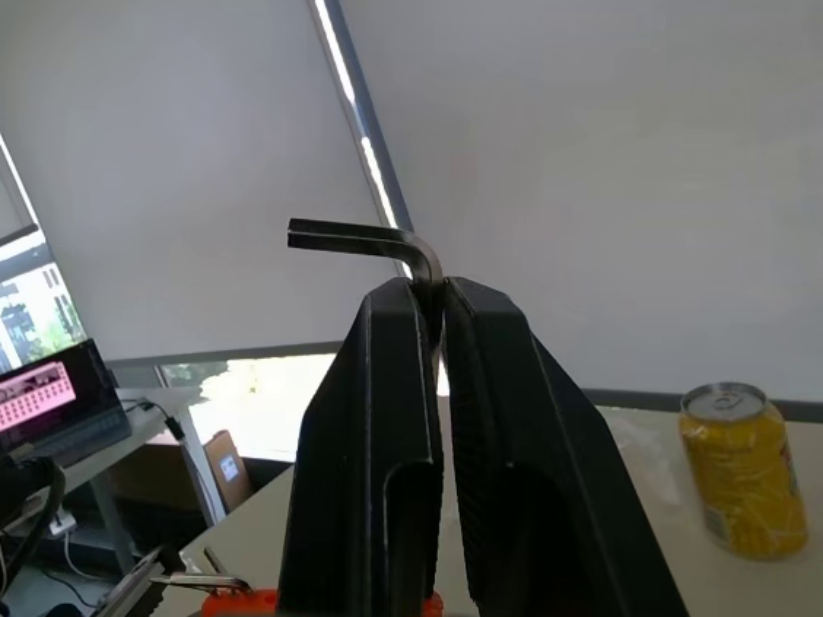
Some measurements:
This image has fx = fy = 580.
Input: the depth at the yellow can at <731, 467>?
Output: Somewhere near 14.4 in.
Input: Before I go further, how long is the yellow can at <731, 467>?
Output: It measures roughly 4.4 in.
